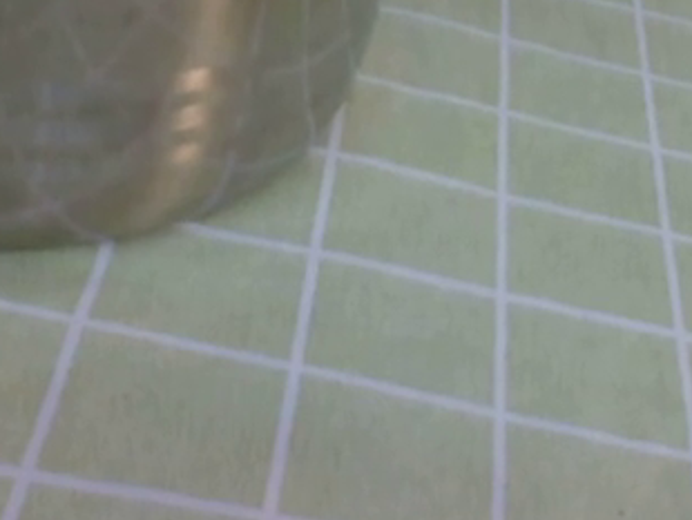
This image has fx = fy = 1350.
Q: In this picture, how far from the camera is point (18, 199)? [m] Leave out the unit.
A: 0.312
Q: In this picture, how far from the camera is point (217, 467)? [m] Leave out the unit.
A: 0.294
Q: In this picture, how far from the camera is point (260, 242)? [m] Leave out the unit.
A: 0.344
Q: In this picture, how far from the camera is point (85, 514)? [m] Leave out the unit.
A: 0.279
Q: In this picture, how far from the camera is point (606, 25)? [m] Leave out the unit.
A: 0.459
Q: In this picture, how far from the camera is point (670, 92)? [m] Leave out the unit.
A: 0.440
